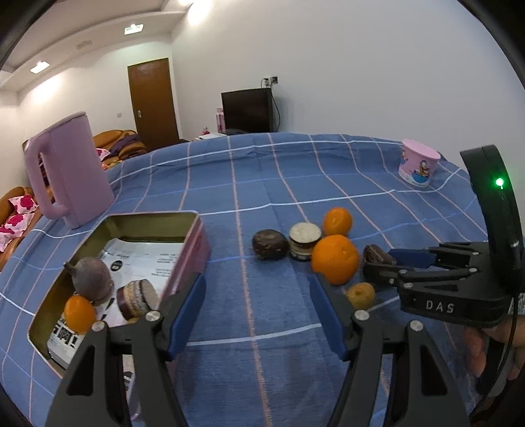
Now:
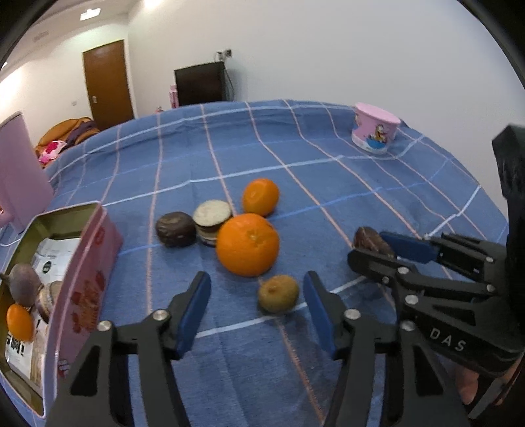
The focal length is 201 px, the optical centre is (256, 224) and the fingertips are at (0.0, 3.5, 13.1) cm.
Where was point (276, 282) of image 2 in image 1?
[360, 287]
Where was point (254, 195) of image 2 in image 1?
[334, 221]
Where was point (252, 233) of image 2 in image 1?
[344, 249]
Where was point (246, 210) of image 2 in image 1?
[328, 232]
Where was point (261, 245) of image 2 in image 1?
[349, 259]
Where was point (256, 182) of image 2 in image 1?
[335, 210]
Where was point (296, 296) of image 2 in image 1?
[373, 298]
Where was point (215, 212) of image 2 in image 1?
[308, 232]
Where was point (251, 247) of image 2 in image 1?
[343, 260]
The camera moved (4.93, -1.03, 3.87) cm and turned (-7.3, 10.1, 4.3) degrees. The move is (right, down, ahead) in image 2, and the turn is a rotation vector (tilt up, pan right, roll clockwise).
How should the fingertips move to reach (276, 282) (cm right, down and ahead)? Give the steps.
Same point in image 1: (360, 287)
Lens distortion: too large to triangulate
Estimated depth: about 12.3 cm
Right of the camera: about 1.2 cm
Down from the camera: about 3.7 cm
Offset = (right, down, depth) - fingertips = (1.2, 3.7, 12.3) - (0.0, 3.5, 13.1) = (1.2, 0.2, -0.8) cm
Between the fingers? yes
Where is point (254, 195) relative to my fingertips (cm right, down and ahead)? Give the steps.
Same point in image 1: (334, 221)
Lens distortion: too large to triangulate
Estimated depth: about 18.2 cm
Right of the camera = (x - centre x) * depth / focal length = (254 - 256) * 18.2 / 201 = -0.2 cm
Down from the camera = (y - centre y) * depth / focal length = (195 - 224) * 18.2 / 201 = -2.6 cm
Offset = (right, down, depth) - fingertips = (-0.2, -2.6, 18.2) - (0.0, 3.5, 13.1) = (-0.2, -6.1, 5.1) cm
Between the fingers? no
